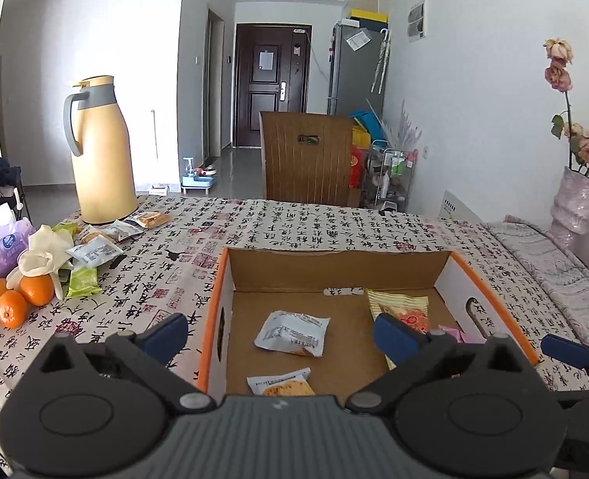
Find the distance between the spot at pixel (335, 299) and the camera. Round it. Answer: Around 0.4 m.
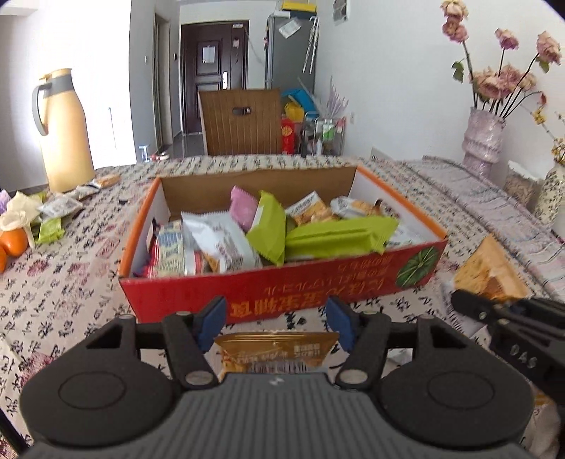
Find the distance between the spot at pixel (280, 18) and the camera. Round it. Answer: Around 2.2 m.
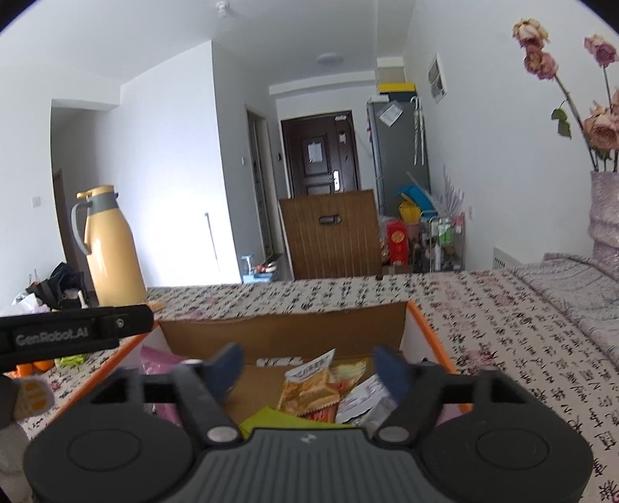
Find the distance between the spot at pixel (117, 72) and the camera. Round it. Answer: Around 2.3 m.
